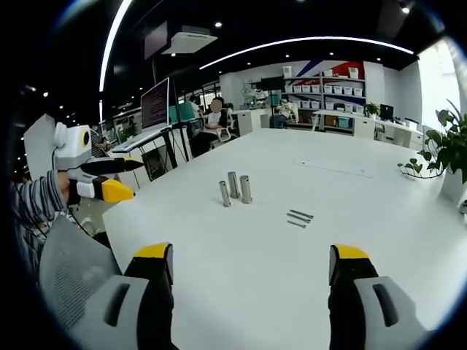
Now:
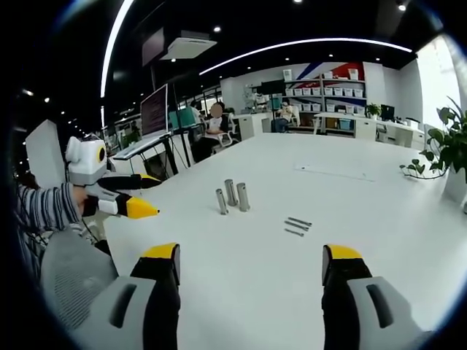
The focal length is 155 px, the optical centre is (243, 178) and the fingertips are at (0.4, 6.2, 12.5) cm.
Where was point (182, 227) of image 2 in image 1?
[183, 219]
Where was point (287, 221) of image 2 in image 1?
[289, 213]
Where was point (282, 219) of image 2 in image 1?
[284, 212]
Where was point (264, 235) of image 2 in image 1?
[267, 227]
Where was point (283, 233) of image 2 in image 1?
[285, 225]
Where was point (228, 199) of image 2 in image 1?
[231, 191]
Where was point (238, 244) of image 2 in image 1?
[242, 236]
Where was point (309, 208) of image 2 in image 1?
[309, 201]
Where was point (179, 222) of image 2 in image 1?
[181, 215]
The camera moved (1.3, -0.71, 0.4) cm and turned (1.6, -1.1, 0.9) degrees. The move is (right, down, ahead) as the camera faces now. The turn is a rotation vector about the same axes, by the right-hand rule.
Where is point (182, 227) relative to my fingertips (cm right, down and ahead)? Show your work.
Same point in image 1: (183, 219)
Lens distortion: small
Corrected for the turn = (183, 219) rotated by (-1.6, 1.1, -0.9) degrees = (187, 224)
Parallax in x = 187 - 182 = 5 px, too small to triangulate
Depth ≈ 32.3 cm
Right of the camera ≈ -14.0 cm
Down from the camera ≈ 11.2 cm
From the fingertips = (right, down, depth) - fingertips = (-14.0, 11.2, 32.3) - (0.4, 6.2, 12.5) = (-14.4, 5.0, 19.8) cm
If I closed now, would that point be between the fingertips? no
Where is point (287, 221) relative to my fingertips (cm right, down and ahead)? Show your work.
Same point in image 1: (289, 213)
Lens distortion: small
Corrected for the turn = (289, 213) rotated by (-1.6, 1.1, -0.9) degrees = (293, 217)
Parallax in x = 293 - 287 = 6 px, too small to triangulate
Depth ≈ 29.7 cm
Right of the camera ≈ 8.9 cm
Down from the camera ≈ 8.7 cm
From the fingertips = (right, down, depth) - fingertips = (8.9, 8.7, 29.7) - (0.4, 6.2, 12.5) = (8.5, 2.5, 17.2) cm
If I closed now, would that point be between the fingertips? no
